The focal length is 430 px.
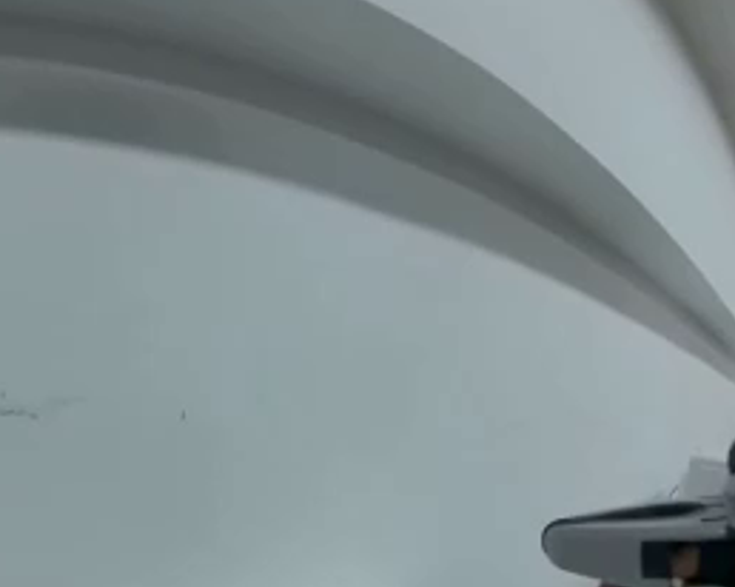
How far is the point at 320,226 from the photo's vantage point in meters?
0.556

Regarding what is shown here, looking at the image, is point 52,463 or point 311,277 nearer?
point 52,463

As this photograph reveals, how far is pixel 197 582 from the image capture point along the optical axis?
36.8 centimetres

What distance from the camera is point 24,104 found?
13.87 inches

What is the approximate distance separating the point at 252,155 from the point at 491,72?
0.320 meters

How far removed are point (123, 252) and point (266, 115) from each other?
258 mm

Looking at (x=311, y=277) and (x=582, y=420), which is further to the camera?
(x=582, y=420)

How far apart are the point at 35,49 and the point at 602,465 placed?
4.353ft

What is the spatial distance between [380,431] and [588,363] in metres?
0.647

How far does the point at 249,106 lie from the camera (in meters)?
0.524

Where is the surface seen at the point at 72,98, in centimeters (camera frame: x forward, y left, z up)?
(38.6, 28.8, 22.8)

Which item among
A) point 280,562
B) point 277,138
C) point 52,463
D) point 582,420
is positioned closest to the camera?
point 52,463

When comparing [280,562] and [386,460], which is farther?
[386,460]

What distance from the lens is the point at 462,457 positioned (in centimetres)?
66.7

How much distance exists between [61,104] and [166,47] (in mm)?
151

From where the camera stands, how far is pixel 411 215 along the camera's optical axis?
66.8 cm

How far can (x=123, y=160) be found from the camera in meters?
0.410

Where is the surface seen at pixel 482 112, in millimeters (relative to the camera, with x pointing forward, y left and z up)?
(657, -172, 261)

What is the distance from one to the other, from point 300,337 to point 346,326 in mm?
70

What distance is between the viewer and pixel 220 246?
0.463 metres

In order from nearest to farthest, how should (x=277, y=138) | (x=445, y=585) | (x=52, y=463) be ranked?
(x=52, y=463)
(x=277, y=138)
(x=445, y=585)

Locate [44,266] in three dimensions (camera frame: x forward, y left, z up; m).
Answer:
(0.337, 0.297, 0.043)

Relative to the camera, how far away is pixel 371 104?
0.638 meters
